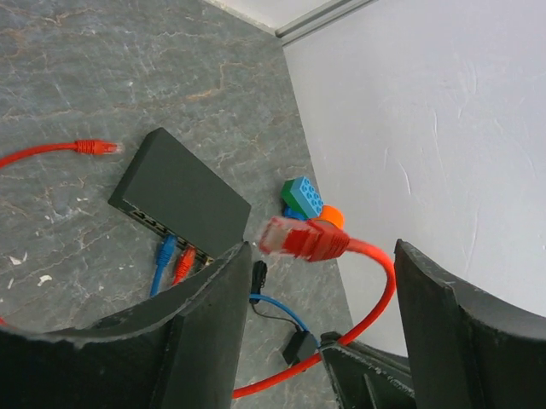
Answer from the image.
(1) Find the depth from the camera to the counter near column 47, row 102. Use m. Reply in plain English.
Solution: The counter near column 47, row 102 lies at roughly 0.332 meters from the camera.
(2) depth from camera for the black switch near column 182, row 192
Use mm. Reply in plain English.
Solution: The black switch near column 182, row 192 sits 414 millimeters from the camera.
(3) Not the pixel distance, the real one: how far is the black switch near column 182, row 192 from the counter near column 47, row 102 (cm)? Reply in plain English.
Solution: The distance from the black switch near column 182, row 192 to the counter near column 47, row 102 is 14.6 centimeters.
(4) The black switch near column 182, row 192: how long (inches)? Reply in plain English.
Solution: Based on the photo, the length of the black switch near column 182, row 192 is estimated at 6.3 inches.
